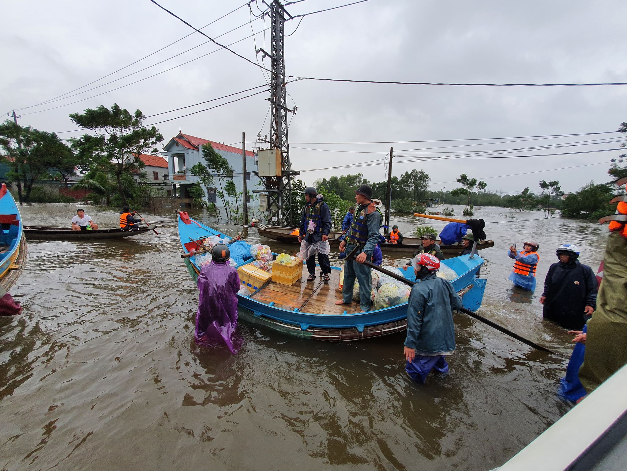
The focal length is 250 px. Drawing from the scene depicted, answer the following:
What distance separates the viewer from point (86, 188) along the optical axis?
32.5 metres

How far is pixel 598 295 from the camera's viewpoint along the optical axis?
229 centimetres

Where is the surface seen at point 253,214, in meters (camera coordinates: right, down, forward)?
(-5.03, -1.75, 21.27)

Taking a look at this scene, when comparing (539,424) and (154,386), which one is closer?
(539,424)

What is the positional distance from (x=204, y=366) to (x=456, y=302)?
3.65 metres

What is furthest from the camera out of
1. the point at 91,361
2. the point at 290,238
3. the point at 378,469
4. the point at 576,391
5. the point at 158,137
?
the point at 158,137

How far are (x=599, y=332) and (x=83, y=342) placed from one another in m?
6.82

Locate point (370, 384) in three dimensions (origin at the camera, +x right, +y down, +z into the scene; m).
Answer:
(0.80, 2.08, 3.56)

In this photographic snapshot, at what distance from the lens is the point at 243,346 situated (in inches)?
171

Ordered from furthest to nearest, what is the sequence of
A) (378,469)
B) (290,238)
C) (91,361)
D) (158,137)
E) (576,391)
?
(158,137) → (290,238) → (91,361) → (576,391) → (378,469)

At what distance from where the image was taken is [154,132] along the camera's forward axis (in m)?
24.7

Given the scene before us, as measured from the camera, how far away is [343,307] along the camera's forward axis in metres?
4.47

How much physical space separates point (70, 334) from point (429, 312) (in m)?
5.96

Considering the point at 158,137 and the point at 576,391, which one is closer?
the point at 576,391

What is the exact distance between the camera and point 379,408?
125 inches

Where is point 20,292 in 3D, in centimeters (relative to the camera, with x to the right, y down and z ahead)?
(-705, 137, 611)

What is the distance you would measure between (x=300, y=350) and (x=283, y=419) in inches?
50.9

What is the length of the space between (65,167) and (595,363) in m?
47.9

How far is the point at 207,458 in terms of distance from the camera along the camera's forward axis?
8.39 ft

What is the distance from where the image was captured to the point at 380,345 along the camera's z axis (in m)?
4.39

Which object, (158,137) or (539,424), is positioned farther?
(158,137)

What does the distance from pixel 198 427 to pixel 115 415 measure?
3.41ft

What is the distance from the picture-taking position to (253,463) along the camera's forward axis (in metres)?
2.52
